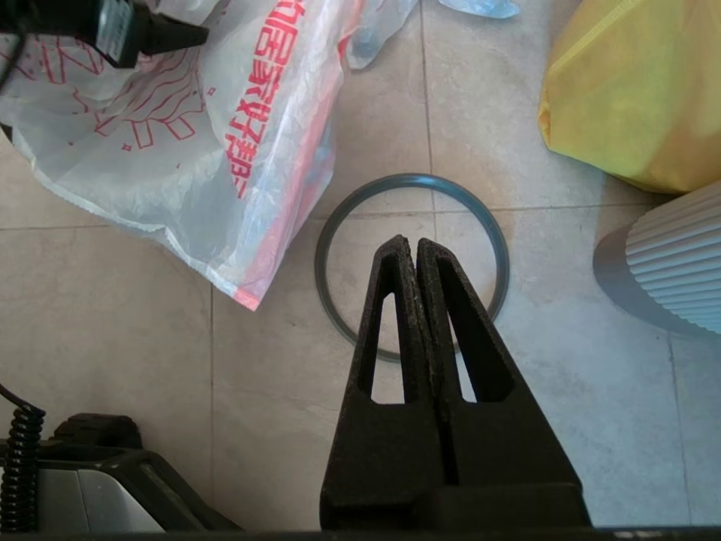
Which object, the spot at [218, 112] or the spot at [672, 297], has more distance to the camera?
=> The spot at [672, 297]
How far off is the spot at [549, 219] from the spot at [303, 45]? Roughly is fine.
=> 415 millimetres
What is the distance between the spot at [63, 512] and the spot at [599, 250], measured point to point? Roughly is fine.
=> 630 millimetres
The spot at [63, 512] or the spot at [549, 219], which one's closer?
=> The spot at [63, 512]
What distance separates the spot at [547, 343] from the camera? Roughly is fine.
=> 623 millimetres
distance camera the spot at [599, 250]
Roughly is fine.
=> 617 millimetres
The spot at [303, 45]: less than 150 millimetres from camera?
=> Nope
